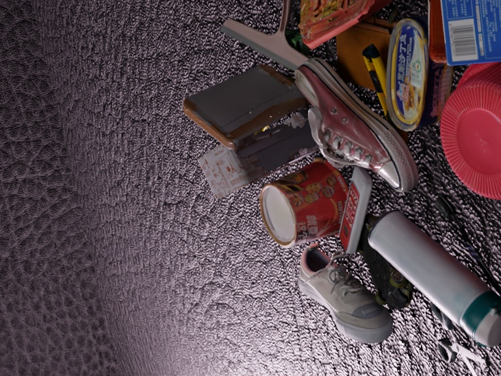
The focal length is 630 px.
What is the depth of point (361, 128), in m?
0.84
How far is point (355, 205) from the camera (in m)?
0.96
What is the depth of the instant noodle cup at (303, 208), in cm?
104.0
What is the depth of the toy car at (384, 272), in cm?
95.4
